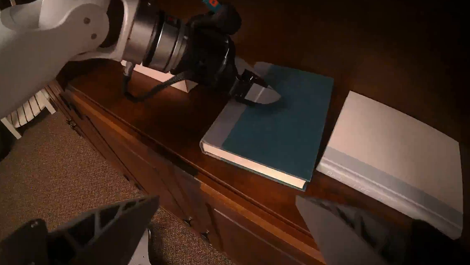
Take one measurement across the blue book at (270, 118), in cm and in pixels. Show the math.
Real size: about 15.7 cm
Edge pixels: (226, 104), (321, 135)
Apparent size = sqrt((321 - 226)^2 + (135 - 104)^2) = 100 px
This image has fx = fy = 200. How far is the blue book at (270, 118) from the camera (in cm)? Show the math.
Depth = focal length * real size / apparent size = 200 * 15.7 / 100 = 31.4 cm
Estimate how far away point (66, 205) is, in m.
1.084
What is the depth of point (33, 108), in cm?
152.1
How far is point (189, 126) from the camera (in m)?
0.357
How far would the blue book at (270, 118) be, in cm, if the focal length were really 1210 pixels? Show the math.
Depth = focal length * real size / apparent size = 1210 * 15.7 / 100 = 190.0 cm
